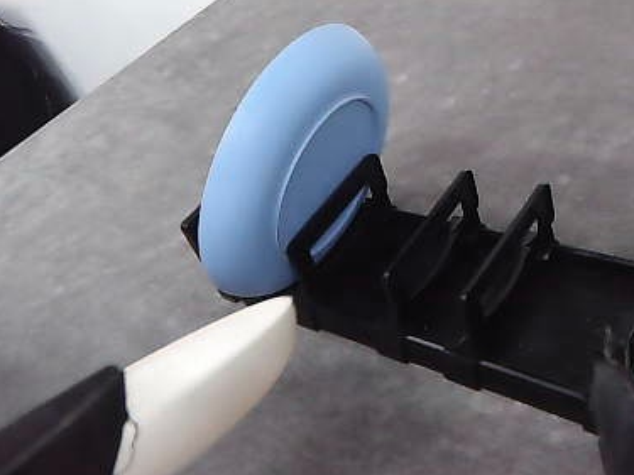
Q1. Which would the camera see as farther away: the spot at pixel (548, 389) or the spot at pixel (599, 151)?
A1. The spot at pixel (599, 151)

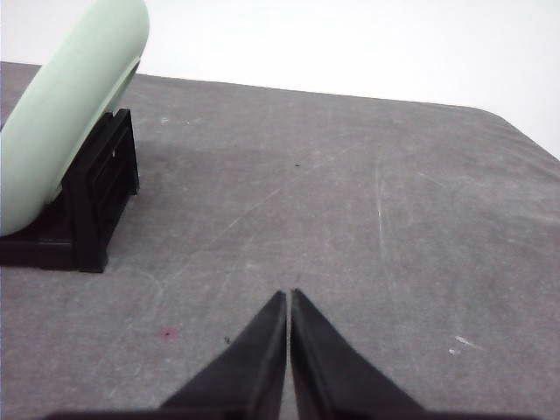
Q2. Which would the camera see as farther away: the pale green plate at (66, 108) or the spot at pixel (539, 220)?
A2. The spot at pixel (539, 220)

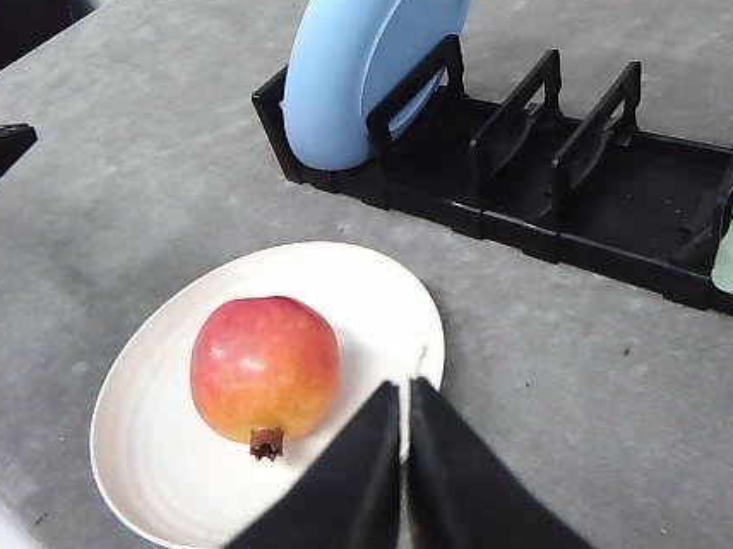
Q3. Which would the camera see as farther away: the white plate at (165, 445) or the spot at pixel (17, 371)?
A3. The spot at pixel (17, 371)

